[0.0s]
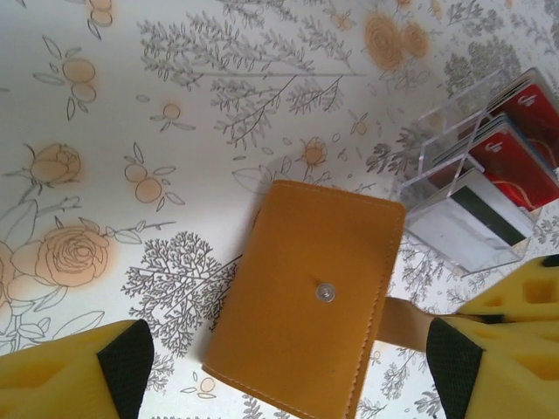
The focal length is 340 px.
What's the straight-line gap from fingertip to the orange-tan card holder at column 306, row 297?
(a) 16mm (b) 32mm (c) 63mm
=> c
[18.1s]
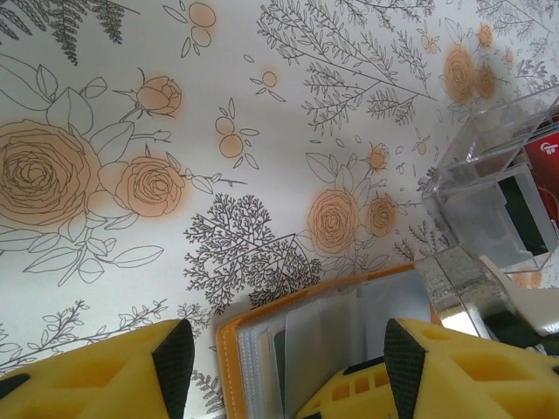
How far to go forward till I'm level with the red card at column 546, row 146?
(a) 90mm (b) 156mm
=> b
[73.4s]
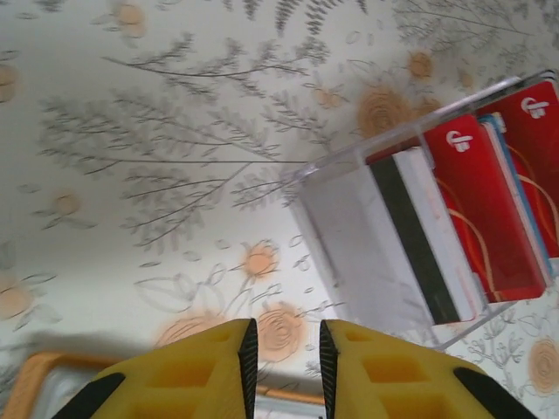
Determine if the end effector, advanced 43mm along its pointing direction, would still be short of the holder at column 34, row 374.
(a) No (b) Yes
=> a
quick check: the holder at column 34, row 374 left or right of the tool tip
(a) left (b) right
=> a
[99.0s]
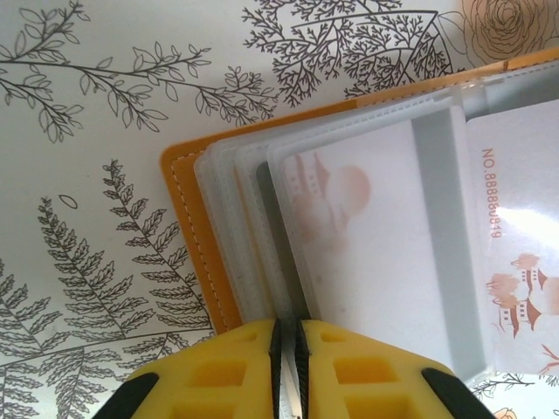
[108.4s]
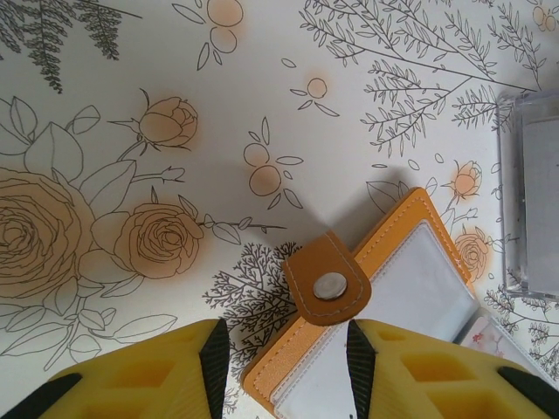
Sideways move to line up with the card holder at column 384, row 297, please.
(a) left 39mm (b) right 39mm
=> b
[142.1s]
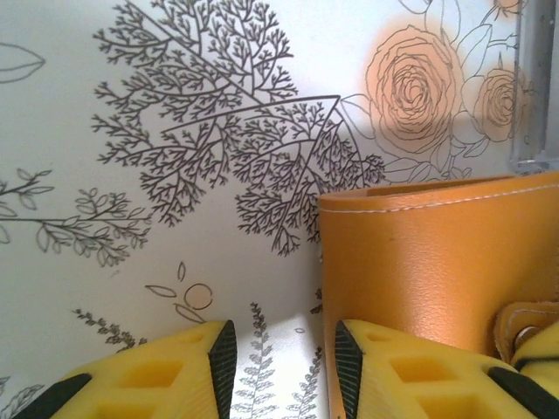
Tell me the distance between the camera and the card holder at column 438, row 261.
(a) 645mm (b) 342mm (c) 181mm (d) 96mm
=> d
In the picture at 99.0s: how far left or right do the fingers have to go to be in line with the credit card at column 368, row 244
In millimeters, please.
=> Right 20mm
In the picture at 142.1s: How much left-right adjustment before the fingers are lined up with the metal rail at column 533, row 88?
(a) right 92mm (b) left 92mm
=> a
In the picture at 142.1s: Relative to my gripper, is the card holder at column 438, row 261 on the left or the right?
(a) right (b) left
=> a
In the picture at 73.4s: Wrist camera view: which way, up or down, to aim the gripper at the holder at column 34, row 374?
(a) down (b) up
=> a
